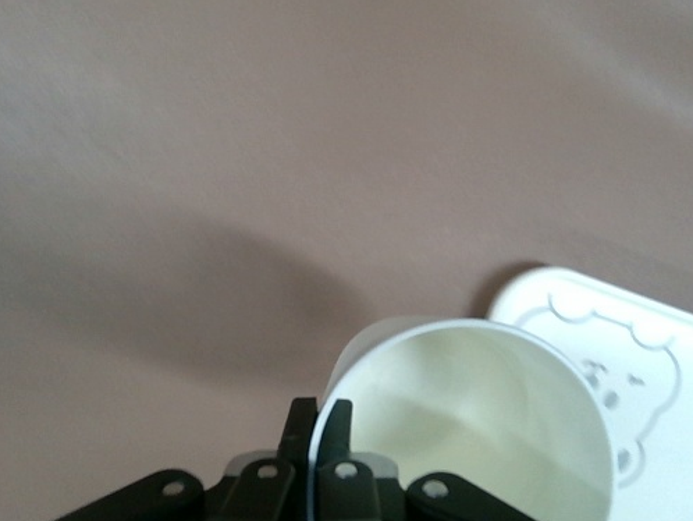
If you measured straight from the surface at (305, 57) to the white cup @ (489, 420) with a ruler, what would you get? Answer in inches.
7.2

What's the camera depth reading for the surface at (305, 57)? Answer in inches.
10.3

Identify the one closer to the camera: the surface at (316, 87) or the white cup @ (489, 420).
white cup @ (489, 420)

